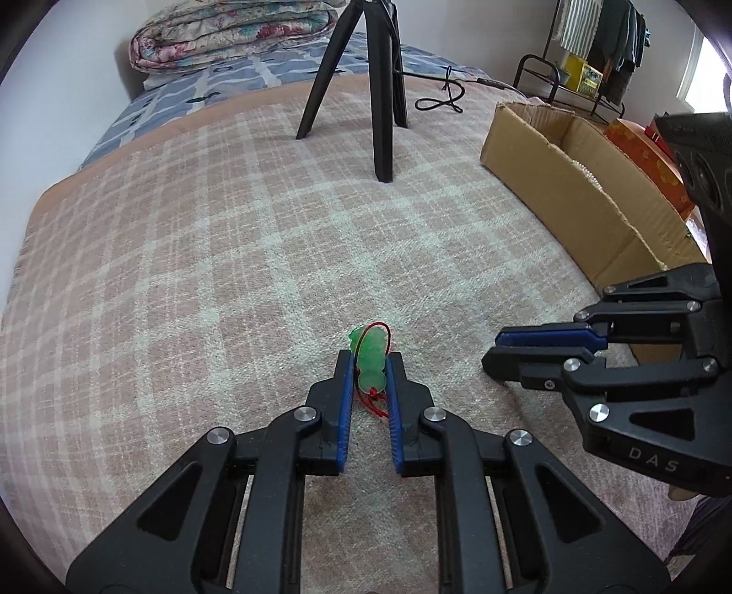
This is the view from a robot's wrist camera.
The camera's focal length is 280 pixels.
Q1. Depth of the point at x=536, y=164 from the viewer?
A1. 170 millimeters

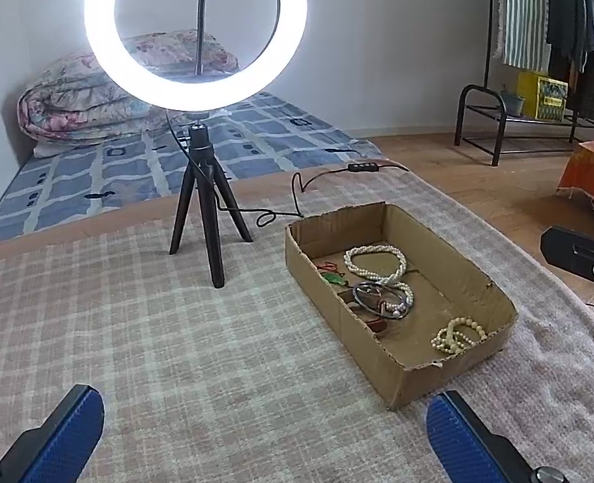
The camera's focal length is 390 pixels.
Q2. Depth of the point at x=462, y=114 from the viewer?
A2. 2014 millimeters

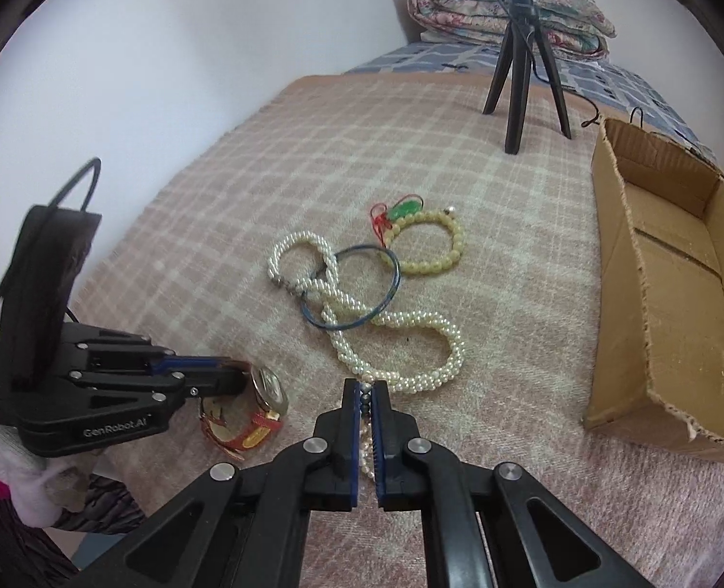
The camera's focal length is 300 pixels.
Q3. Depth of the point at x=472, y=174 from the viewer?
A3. 240 millimeters

